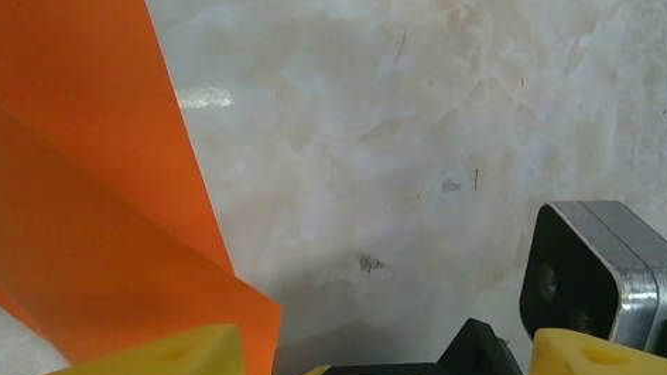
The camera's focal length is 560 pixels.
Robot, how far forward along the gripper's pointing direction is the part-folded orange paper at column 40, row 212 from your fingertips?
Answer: 2.3 centimeters
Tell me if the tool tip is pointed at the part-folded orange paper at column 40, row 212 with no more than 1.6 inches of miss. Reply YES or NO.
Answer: NO
